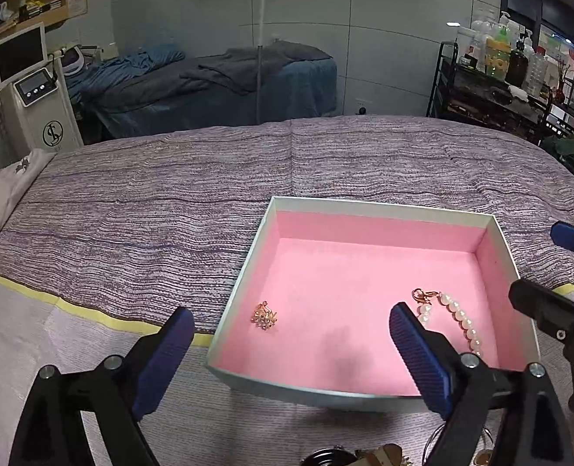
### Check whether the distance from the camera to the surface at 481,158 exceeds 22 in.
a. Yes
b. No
b

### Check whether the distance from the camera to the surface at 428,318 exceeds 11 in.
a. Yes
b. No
b

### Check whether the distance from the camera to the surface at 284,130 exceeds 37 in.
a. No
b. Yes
a

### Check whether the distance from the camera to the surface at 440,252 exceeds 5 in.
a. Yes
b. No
a

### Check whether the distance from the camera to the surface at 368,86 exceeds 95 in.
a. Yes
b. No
b

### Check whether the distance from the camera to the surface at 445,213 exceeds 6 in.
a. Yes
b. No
a

